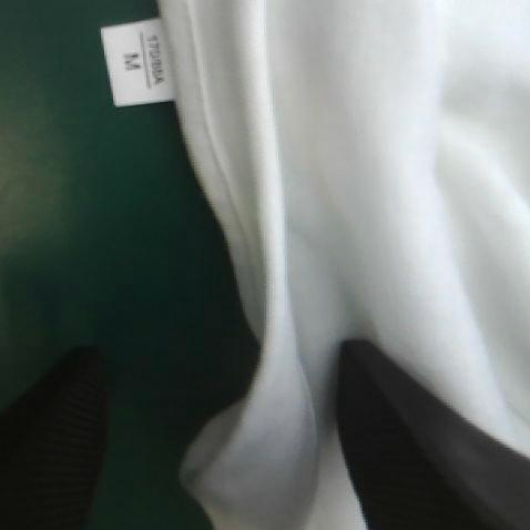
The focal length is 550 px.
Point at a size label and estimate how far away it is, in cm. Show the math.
Location: (135, 65)
Edge pixels: (108, 69), (164, 59)
Size in pixels = √((164 − 108)² + (69 − 59)²) = 57 px
True size ≈ 1.1 cm
Depth = focal length × true size ÷ size in pixels = 550 × 1.1 ÷ 57 = 10.6 cm
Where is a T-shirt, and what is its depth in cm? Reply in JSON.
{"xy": [399, 200], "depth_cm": 10.6}
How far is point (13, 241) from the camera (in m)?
0.12
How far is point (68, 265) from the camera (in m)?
0.12
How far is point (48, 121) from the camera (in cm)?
11.1
